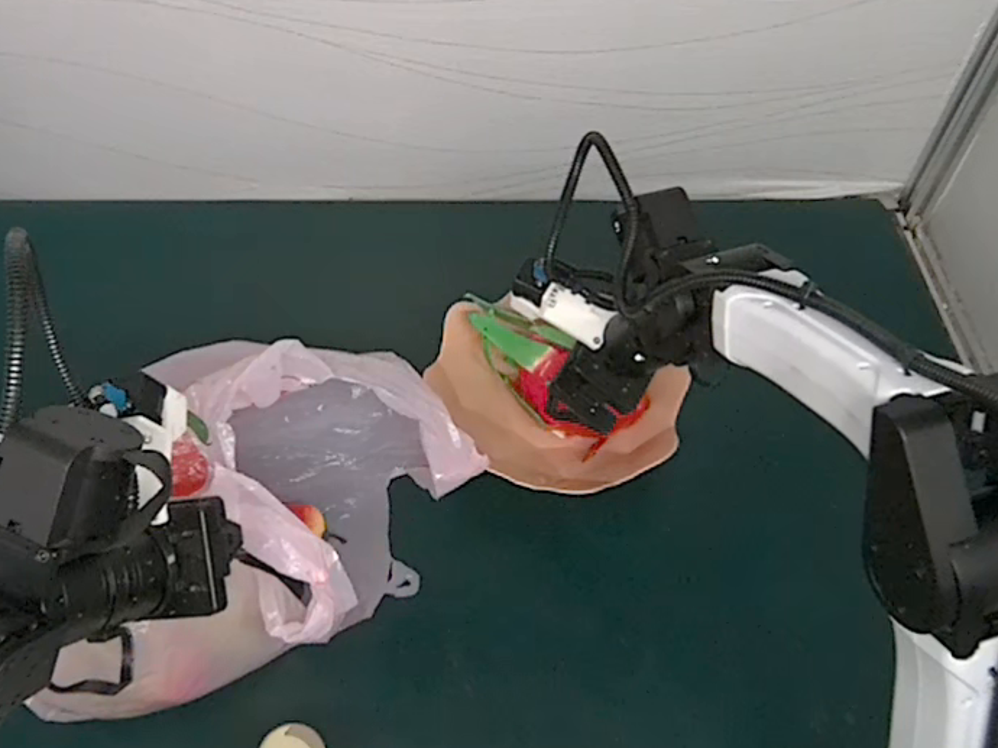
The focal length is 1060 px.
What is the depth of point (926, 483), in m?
0.55
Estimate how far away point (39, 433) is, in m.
0.53
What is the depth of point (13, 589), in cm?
51.6
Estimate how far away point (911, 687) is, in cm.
61.6
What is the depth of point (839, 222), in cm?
125.9
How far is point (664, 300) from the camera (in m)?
0.75
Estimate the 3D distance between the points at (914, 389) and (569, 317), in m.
0.37
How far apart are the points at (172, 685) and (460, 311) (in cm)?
45.1
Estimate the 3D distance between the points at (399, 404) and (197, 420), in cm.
18.0
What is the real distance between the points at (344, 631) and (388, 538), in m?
0.12
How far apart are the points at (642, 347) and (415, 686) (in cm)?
33.8
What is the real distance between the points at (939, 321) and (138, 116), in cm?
90.6
